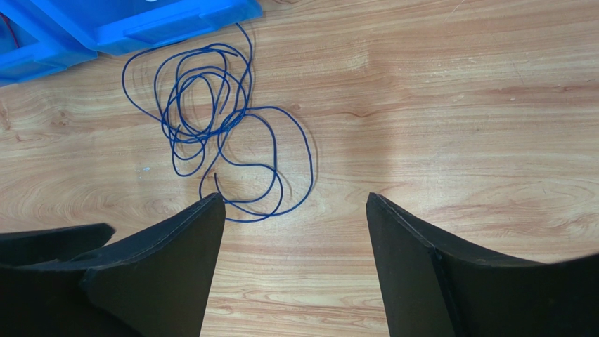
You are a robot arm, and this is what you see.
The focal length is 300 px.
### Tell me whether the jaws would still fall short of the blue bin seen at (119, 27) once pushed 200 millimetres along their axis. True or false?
false

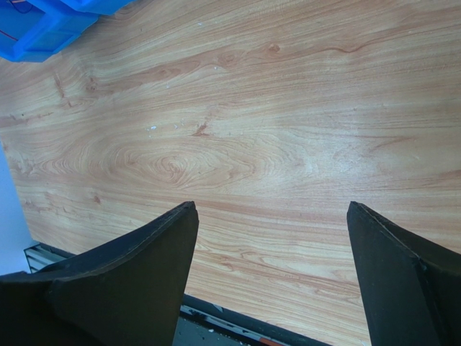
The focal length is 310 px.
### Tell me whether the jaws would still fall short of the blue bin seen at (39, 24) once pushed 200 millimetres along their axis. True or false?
true

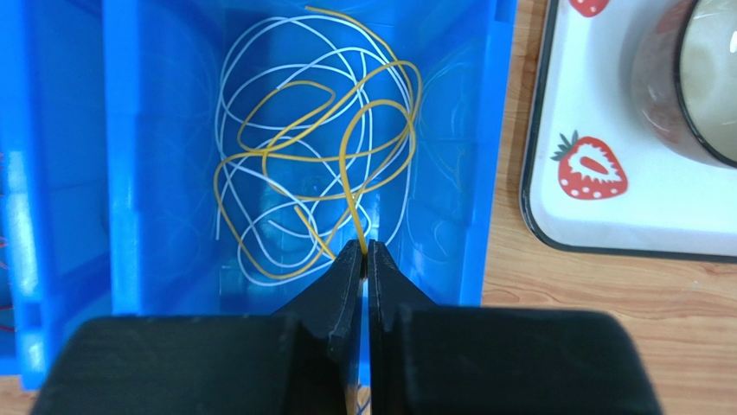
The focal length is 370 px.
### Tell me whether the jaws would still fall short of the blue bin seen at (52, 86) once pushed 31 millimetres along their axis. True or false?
true

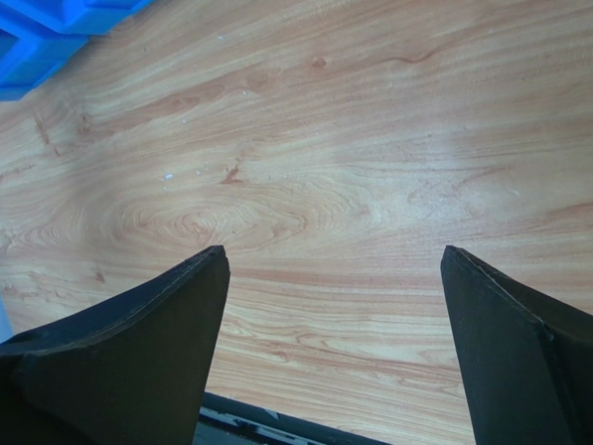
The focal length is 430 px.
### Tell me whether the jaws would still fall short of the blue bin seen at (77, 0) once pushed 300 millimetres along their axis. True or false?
false

